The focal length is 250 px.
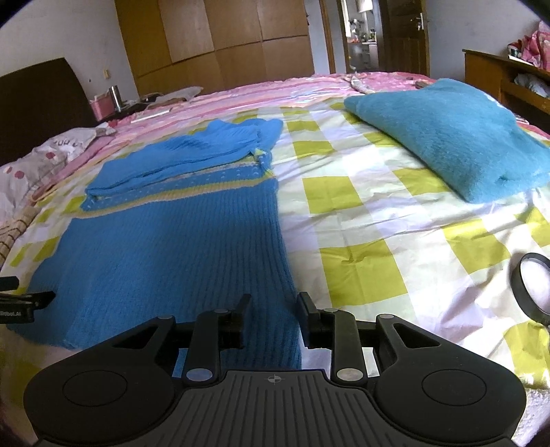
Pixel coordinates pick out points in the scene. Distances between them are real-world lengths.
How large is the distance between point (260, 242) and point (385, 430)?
0.18 metres

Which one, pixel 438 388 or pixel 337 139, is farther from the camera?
pixel 337 139

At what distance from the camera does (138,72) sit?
1.82 m

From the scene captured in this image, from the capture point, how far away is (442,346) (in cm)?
6.0

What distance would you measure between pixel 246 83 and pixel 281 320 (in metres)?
2.38

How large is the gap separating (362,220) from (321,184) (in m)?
0.07

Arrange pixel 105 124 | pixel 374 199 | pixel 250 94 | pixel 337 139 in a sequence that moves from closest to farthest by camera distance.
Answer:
pixel 374 199, pixel 337 139, pixel 250 94, pixel 105 124

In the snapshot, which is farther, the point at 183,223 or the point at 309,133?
the point at 309,133

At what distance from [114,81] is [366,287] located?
242.4 centimetres

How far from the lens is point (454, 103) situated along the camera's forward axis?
0.25 m

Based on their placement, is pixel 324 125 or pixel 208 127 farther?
pixel 208 127

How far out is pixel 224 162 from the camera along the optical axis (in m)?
0.34

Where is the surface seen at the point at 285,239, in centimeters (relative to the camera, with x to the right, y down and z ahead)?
(0.9, 0.2, 21.9)

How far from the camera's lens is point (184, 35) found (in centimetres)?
164.8

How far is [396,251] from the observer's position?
18.5 centimetres

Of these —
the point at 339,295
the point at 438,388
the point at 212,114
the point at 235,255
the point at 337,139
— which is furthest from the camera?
the point at 212,114

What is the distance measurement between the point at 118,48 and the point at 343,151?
2.51 m

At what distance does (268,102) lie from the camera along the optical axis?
680 millimetres

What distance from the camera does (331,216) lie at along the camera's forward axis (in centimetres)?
23.5

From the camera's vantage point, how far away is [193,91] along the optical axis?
1420 millimetres

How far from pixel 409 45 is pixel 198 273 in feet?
9.57

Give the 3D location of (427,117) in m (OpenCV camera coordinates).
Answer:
(0.188, -0.148, 0.251)

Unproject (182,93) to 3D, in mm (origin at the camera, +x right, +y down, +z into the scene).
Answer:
(-592, -912, 1374)
